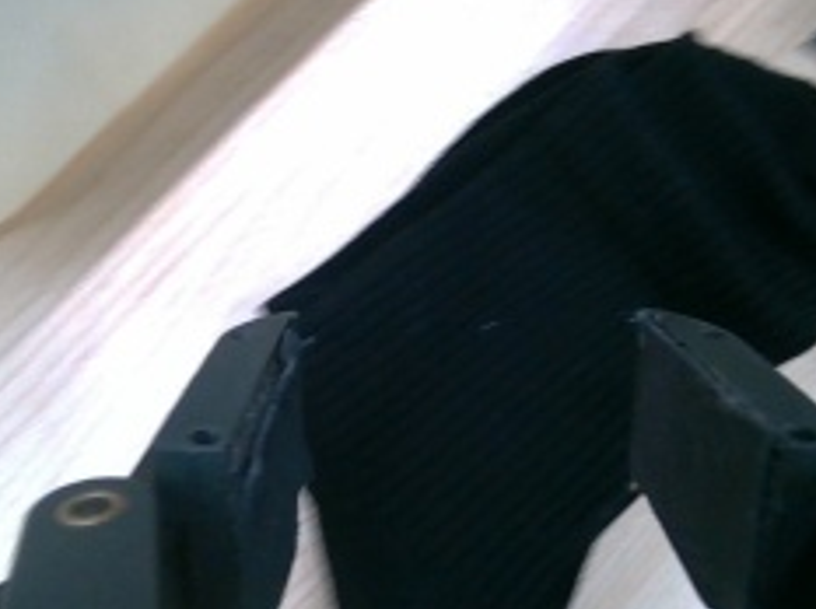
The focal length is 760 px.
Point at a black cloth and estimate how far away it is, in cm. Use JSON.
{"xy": [642, 187], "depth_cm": 17.7}
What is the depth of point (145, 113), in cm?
19.0
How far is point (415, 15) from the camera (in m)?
0.198
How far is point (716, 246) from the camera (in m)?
0.175
